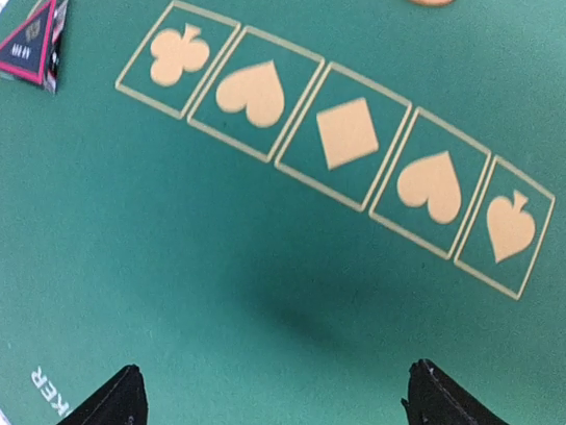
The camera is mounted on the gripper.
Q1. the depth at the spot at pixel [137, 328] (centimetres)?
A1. 14.7 centimetres.

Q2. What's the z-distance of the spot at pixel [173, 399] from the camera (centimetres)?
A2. 14.4 centimetres.

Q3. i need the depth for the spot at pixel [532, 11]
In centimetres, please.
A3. 15.9 centimetres.

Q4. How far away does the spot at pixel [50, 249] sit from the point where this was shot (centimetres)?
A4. 15.1 centimetres.

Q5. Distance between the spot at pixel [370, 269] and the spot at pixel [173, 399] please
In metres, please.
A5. 0.107 metres.

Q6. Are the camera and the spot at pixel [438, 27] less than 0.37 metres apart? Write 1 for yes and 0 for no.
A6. 1

